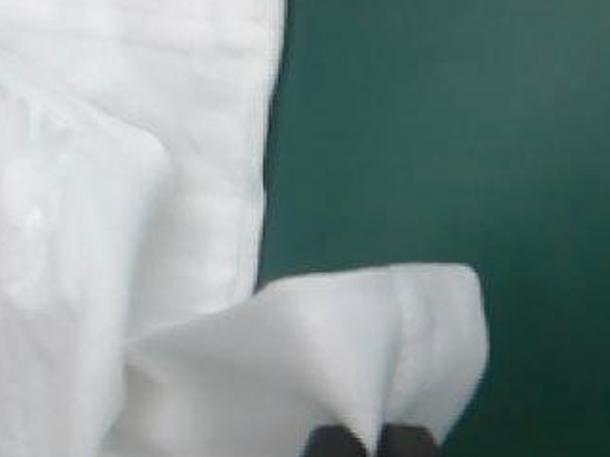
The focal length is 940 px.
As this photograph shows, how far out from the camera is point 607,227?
0.17 m

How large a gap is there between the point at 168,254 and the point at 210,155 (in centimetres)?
2.2

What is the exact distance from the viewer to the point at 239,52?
186mm

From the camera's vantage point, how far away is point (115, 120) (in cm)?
19.4

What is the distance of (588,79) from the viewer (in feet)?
0.55

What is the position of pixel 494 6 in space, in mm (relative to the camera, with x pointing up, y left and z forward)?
(40, -34, 171)

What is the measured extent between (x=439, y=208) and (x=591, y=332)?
3.6cm

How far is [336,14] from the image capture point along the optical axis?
18.1 cm

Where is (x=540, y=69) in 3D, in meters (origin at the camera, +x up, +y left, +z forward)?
(0.029, -0.042, 0.169)

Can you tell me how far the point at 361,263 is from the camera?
0.597ft

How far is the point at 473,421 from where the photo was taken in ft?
0.58

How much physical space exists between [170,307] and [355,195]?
0.143 ft

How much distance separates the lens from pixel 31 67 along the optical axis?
0.653 ft

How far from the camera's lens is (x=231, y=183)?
189mm

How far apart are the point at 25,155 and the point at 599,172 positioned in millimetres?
112

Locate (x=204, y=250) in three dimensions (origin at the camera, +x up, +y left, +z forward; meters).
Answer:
(-0.004, 0.020, 0.190)

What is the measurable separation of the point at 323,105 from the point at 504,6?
0.127 ft

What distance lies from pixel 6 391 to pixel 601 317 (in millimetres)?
119
